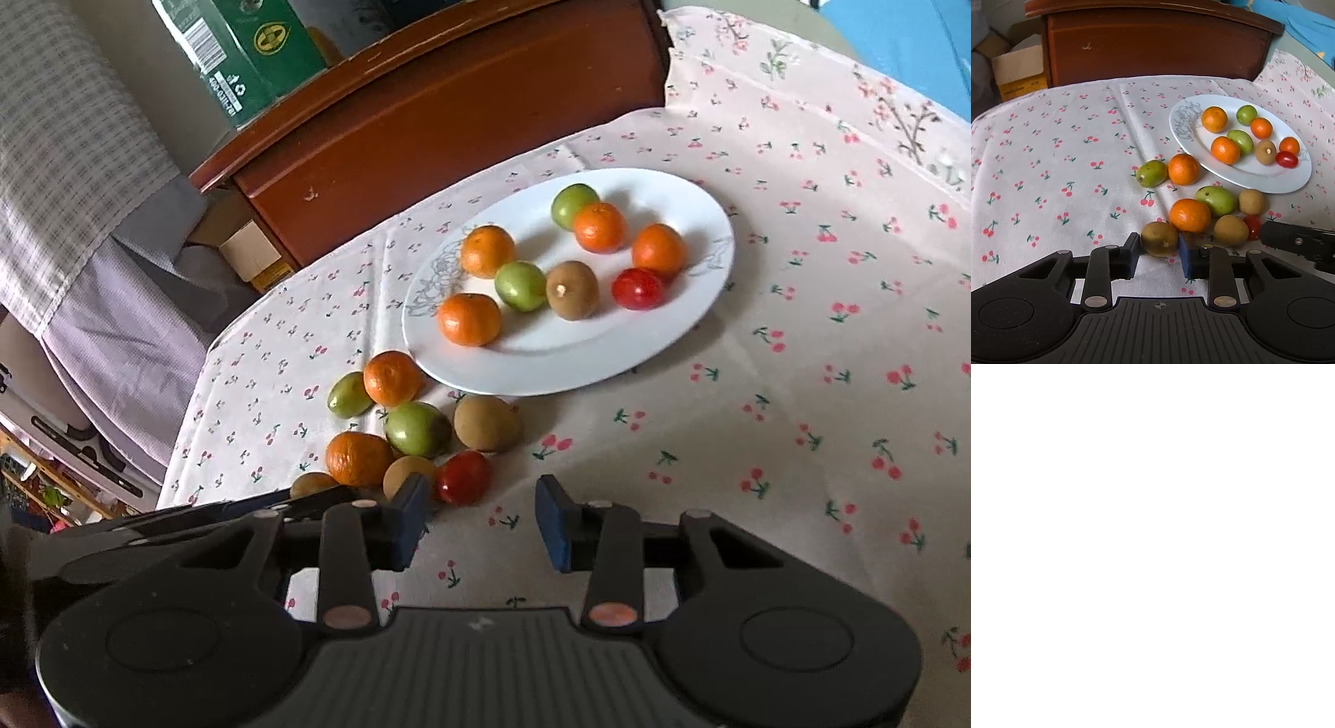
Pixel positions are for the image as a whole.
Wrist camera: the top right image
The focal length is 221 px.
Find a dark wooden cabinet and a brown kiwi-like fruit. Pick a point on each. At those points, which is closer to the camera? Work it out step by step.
Dark wooden cabinet: pixel (1155, 45), depth ≈ 32.9 cm
Brown kiwi-like fruit: pixel (1159, 239), depth ≈ 15.2 cm
Compare the depths: 15.2 < 32.9
Closer to the camera: brown kiwi-like fruit
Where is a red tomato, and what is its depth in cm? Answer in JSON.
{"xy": [1252, 225], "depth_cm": 17.6}
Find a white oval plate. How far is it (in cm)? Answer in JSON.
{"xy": [1249, 175], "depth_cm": 22.6}
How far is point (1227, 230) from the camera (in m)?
0.17
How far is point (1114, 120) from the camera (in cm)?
27.8
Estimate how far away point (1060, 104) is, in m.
0.29
